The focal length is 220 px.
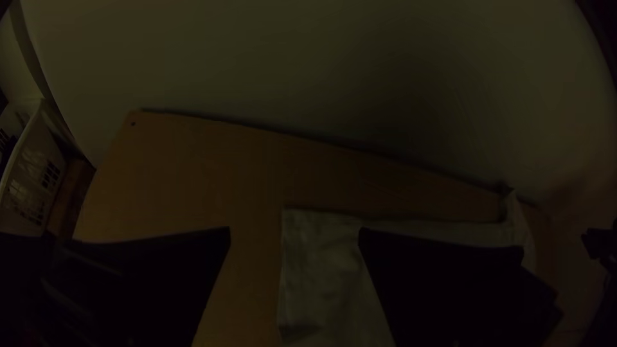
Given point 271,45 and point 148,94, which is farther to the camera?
point 148,94

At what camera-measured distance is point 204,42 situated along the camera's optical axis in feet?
0.65

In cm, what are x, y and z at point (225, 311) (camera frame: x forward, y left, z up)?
(17.9, 6.6, -13.1)

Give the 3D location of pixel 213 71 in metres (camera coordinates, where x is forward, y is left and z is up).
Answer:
(0.232, 0.098, 0.126)

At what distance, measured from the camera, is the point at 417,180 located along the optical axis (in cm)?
29.3

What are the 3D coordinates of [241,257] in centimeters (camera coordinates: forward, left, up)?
(20.8, 5.3, -8.2)

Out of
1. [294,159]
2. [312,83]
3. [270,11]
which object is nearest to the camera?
[270,11]

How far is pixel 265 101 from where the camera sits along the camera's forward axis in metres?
0.27

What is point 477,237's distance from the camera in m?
0.26

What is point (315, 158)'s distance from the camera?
11.00 inches

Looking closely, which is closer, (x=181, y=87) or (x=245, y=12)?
(x=245, y=12)

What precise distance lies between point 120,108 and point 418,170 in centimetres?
50.6

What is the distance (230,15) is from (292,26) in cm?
6.3

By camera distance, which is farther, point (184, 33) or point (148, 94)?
point (148, 94)

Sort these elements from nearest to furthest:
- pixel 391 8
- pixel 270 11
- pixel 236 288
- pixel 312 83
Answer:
pixel 391 8, pixel 270 11, pixel 236 288, pixel 312 83

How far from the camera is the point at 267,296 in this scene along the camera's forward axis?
0.19 meters

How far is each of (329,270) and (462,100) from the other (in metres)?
0.27

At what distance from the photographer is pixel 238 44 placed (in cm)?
20.0

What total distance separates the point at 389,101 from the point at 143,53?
31.7 centimetres

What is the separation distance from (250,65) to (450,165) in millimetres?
361

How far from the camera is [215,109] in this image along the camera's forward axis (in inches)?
11.34

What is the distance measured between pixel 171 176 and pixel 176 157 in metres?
0.03

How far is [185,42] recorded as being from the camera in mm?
195
